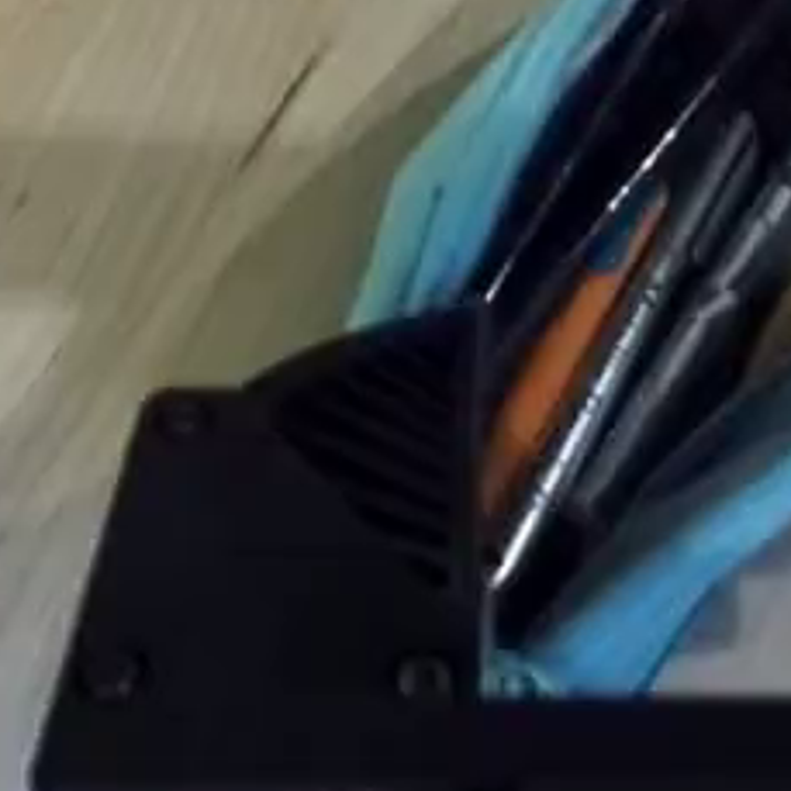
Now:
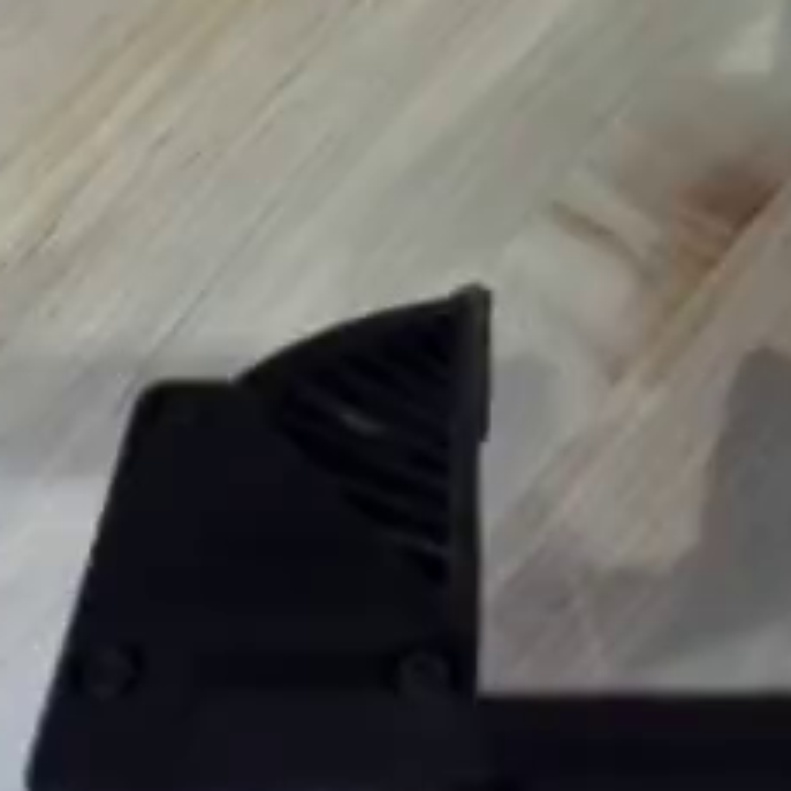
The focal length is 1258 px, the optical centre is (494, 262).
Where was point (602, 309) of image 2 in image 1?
out of view
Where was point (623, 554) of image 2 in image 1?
out of view
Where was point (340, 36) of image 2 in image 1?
out of view
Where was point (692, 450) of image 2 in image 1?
out of view
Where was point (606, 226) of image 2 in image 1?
out of view
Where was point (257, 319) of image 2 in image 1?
out of view
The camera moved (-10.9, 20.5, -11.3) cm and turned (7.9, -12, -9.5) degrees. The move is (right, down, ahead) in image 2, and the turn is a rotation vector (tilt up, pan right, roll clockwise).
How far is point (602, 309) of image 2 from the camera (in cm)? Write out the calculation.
Same point in image 1: out of view, so can't triangulate
Depth by eye: about 33.6 cm
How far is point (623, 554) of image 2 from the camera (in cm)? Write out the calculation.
Same point in image 1: out of view, so can't triangulate
Depth by eye: about 32.4 cm
